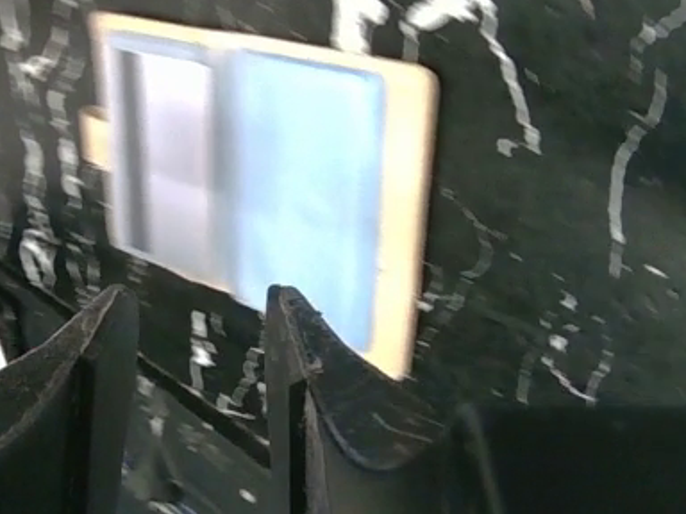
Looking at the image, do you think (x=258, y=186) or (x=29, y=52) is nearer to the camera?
(x=258, y=186)

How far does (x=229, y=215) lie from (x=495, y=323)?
4.14 inches

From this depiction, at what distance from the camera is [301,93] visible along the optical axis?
25.3cm

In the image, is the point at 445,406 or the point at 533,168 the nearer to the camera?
the point at 533,168

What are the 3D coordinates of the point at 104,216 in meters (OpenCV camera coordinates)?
(-0.114, -0.019, 0.357)

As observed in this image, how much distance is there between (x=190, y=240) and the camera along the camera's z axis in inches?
12.08

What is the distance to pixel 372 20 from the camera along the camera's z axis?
0.234 m

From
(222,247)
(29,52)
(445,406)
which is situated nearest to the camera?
(445,406)

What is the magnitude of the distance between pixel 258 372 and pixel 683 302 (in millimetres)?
169

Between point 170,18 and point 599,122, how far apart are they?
16.5cm

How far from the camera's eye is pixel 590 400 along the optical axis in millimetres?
232

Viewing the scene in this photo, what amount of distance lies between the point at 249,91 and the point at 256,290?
75mm

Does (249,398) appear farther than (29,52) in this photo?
No

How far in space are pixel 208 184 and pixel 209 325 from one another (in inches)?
2.76

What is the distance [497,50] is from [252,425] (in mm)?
195

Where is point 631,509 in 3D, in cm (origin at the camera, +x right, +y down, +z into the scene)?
(1.1, 1.0, 3.4)

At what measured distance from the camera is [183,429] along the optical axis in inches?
14.77

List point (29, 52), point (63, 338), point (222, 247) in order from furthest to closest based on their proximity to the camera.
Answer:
point (29, 52) > point (222, 247) > point (63, 338)

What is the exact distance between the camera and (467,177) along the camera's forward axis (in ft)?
0.760

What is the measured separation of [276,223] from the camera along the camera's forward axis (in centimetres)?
27.6

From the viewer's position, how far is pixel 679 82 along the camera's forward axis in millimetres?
190

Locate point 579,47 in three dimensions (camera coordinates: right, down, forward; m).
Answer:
(0.059, -0.053, 0.200)

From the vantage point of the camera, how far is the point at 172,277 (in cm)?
33.8
